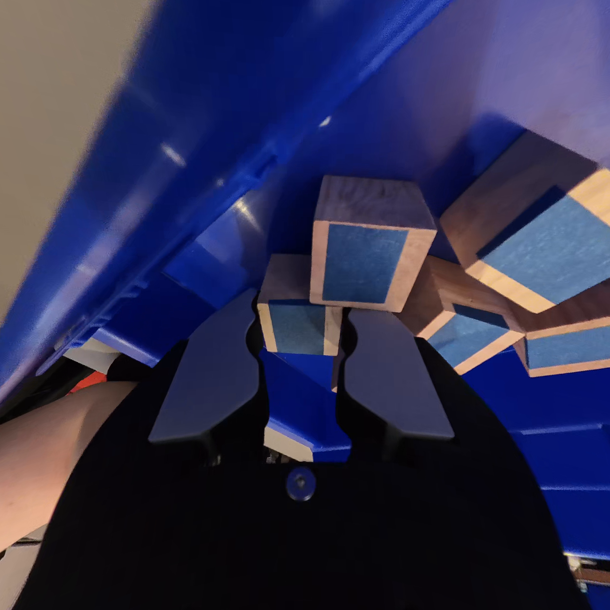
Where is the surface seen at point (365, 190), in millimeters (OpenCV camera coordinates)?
(23, -44, 97)

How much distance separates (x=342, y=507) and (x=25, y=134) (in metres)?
0.186

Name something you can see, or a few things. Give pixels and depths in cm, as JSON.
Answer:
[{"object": "wooden cube", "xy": [298, 330], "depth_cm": 12.1}]

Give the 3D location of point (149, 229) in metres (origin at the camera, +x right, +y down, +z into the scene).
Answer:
(-0.024, -0.012, 0.040)

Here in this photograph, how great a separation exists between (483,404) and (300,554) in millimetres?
59

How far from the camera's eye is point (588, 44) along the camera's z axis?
0.243 feet

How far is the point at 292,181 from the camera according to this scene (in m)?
0.112

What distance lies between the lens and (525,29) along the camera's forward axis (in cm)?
7.3

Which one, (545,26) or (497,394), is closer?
(545,26)

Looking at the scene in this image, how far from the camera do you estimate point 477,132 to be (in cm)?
9.2

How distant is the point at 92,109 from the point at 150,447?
0.131 meters

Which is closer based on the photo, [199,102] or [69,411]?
[199,102]

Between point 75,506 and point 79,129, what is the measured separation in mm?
140

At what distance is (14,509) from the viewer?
19.8cm

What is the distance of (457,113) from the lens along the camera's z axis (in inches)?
3.50

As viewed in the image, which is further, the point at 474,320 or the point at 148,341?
the point at 148,341

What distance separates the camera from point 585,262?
81mm

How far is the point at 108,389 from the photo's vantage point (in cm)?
24.4
